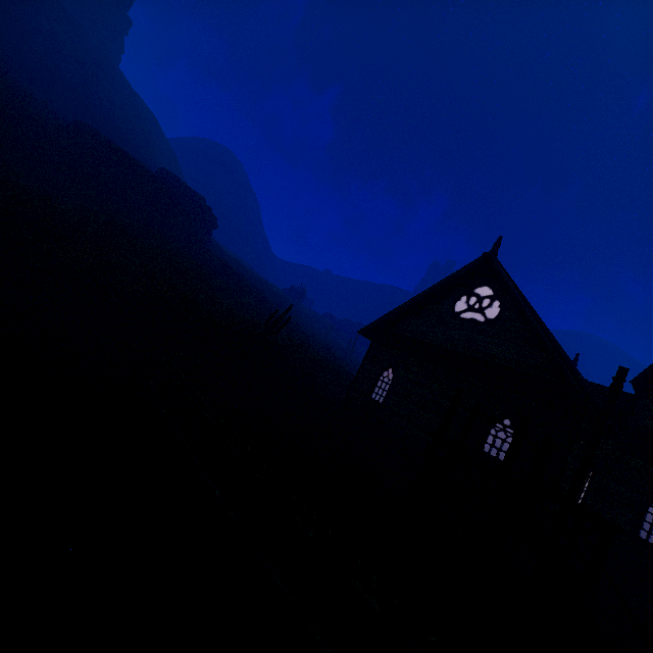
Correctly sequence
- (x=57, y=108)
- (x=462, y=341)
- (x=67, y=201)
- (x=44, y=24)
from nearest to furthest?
(x=462, y=341) → (x=67, y=201) → (x=57, y=108) → (x=44, y=24)

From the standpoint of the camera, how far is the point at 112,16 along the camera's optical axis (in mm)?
54625

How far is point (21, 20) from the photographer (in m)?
39.3

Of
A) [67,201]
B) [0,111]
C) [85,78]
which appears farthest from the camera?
[85,78]

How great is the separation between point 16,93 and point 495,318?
4327 centimetres

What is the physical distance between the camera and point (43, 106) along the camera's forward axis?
32500mm

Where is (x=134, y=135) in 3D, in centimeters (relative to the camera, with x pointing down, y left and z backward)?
(-3067, 3083, -5234)

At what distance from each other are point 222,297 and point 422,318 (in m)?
17.7

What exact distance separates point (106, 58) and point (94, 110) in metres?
14.7

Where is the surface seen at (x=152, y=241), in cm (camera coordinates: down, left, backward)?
(-686, 1401, -2630)

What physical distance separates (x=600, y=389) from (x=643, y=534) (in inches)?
263

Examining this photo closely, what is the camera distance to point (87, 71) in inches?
1850

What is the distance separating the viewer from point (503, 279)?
13.6m

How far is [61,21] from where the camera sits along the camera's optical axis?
145 feet

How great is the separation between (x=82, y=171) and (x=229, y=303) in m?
15.3

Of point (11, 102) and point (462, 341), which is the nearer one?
point (462, 341)

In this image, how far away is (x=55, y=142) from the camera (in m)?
27.6

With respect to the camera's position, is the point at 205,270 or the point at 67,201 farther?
the point at 205,270

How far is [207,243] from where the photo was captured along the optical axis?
46875mm

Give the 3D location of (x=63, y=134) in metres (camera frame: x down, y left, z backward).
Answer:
(-17.80, 24.32, -30.22)

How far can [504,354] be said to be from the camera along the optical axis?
1314 centimetres

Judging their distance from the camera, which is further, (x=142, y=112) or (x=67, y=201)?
(x=142, y=112)

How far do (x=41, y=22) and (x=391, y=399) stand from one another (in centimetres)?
6289
